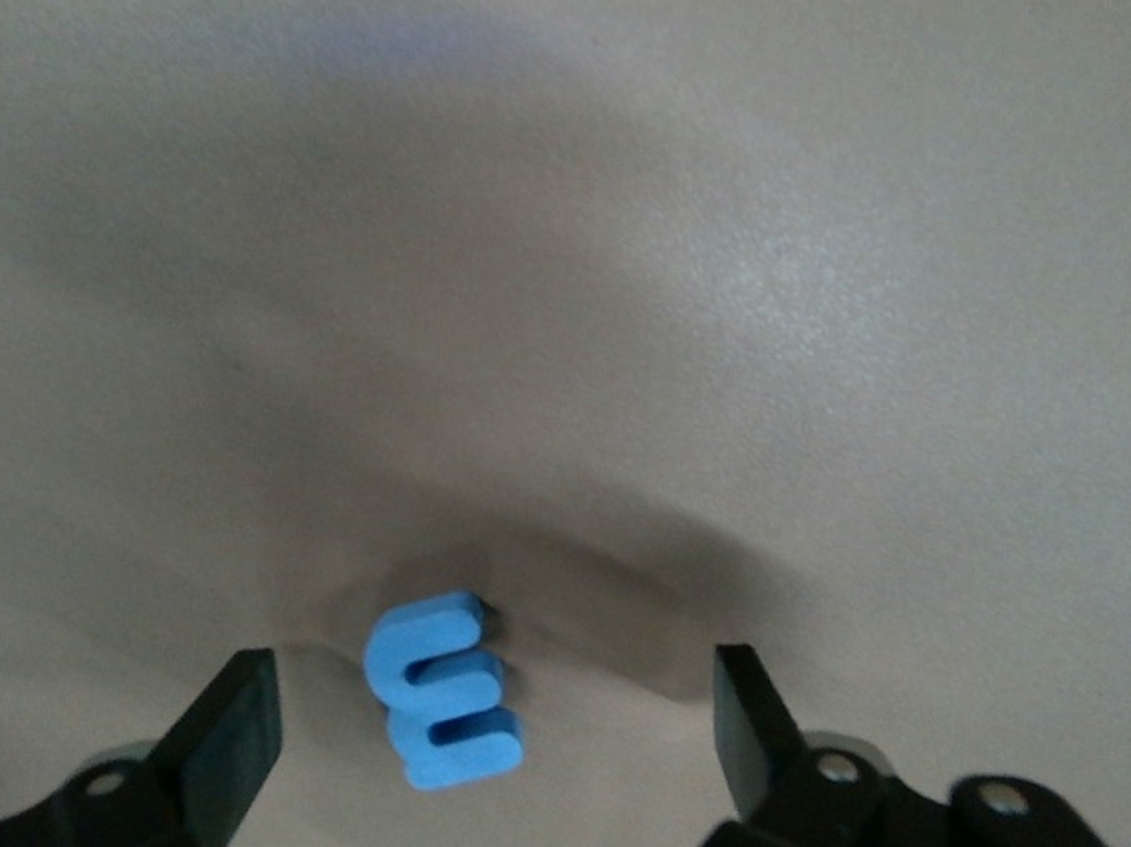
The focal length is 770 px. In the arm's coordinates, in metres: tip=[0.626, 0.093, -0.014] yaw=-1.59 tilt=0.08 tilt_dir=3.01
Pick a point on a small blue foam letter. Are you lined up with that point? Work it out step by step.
Small blue foam letter: at (443, 693)
Spot straight below the gripper: (497, 661)
Gap right in the picture ≈ -0.009 m
Gap up in the picture ≈ 0.005 m (measured parallel to the ground, though from here the point appears below the landing spot)
Picture right, in the arm's axes = (cos(yaw), sin(yaw)) = (cos(-1.59), sin(-1.59)) = (-0.019, -1.000)
Picture up, in the arm's axes = (-sin(yaw), cos(yaw)) = (1.000, -0.019)
Move = gap right × picture right + gap up × picture up = -0.009 × (-0.019, -1.000) + 0.005 × (1.000, -0.019) = (0.005, 0.009) m
Goal = tip + move = (0.626, 0.093) + (0.005, 0.009) = (0.631, 0.102) m
Length of the move = √(0.005² + 0.009²) = 0.010 m
Lined up (within 0.02 m)? 0.010 < 0.02, so yes
